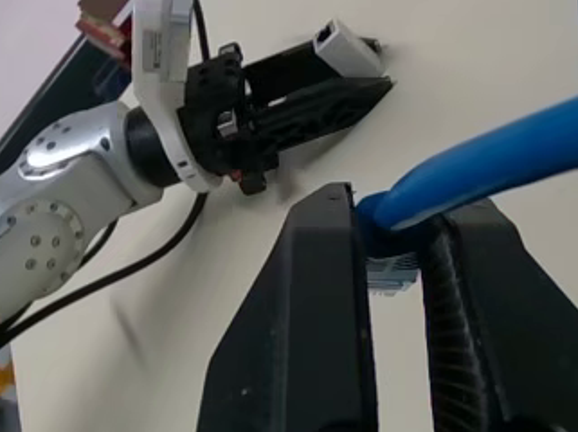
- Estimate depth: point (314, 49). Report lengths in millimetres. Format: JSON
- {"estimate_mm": 347}
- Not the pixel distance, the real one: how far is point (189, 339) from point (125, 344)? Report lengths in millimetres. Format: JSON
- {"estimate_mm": 63}
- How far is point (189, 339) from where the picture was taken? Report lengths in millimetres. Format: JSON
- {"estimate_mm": 352}
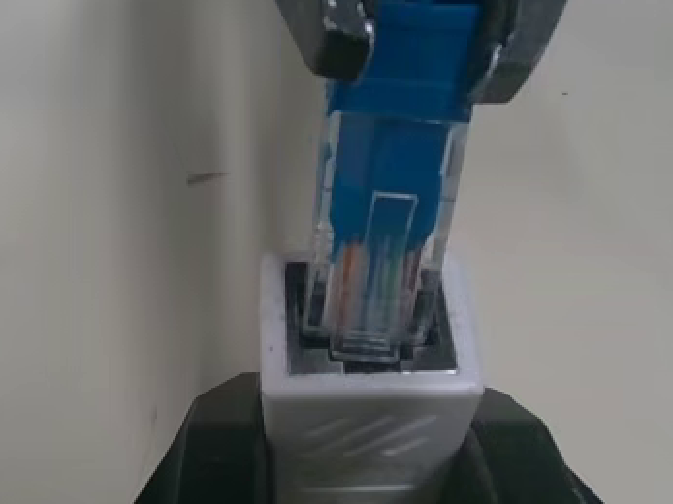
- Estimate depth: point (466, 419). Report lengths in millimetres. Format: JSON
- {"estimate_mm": 74}
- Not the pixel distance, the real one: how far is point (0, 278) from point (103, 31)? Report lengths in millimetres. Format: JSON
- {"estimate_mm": 64}
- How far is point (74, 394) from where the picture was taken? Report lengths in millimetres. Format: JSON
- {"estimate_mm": 97}
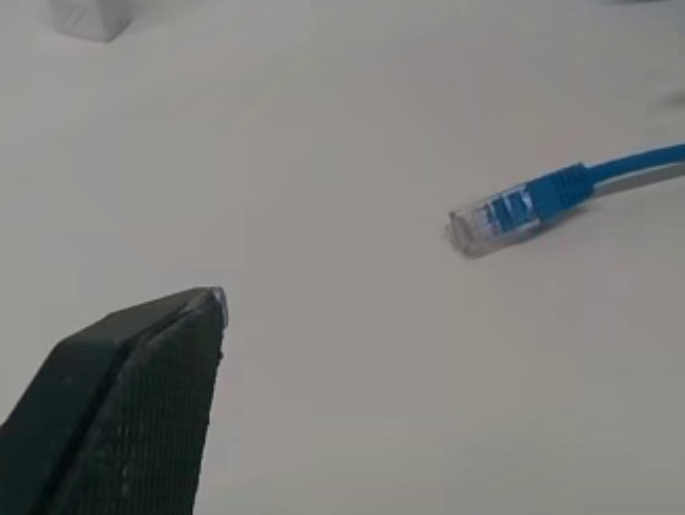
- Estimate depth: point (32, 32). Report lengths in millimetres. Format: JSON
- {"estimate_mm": 275}
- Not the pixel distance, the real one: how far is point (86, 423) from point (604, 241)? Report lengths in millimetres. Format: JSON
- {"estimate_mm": 163}
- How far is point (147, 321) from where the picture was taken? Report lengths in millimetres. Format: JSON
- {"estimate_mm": 89}
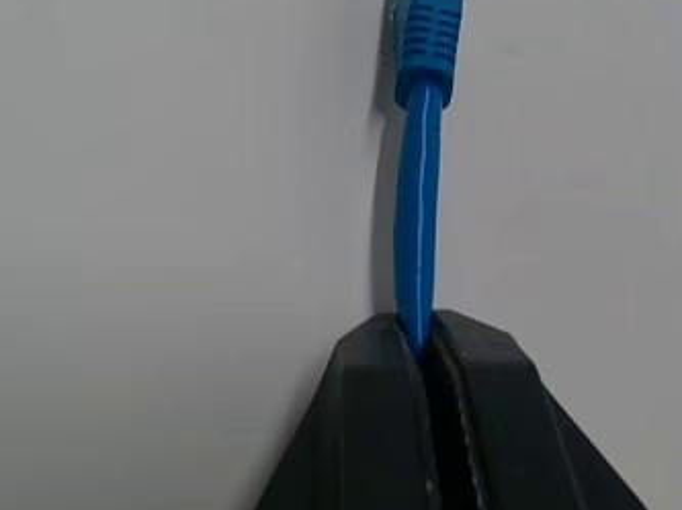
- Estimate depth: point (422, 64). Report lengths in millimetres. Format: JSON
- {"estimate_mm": 100}
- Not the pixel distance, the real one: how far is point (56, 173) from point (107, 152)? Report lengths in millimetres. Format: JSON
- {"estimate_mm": 7}
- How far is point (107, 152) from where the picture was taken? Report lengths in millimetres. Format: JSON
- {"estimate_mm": 92}
